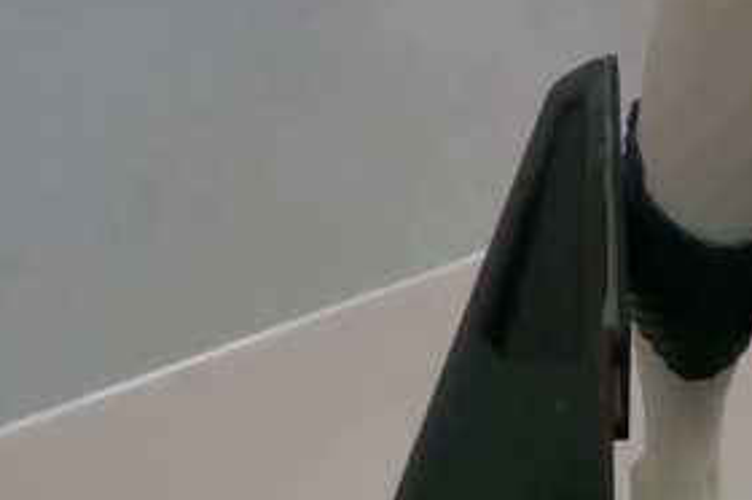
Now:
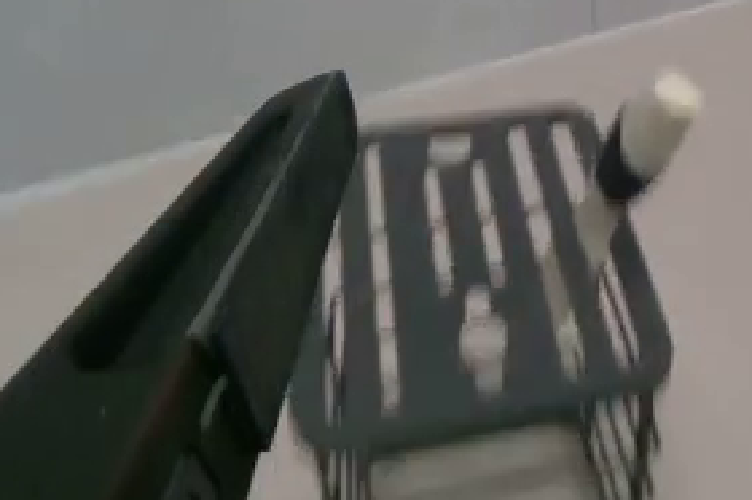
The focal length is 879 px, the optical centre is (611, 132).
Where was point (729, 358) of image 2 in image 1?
out of view
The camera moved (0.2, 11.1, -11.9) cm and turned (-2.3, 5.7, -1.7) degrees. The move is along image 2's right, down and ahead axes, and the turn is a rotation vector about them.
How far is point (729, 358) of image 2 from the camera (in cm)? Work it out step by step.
Same point in image 1: out of view, so can't triangulate
Depth ≈ 54.6 cm
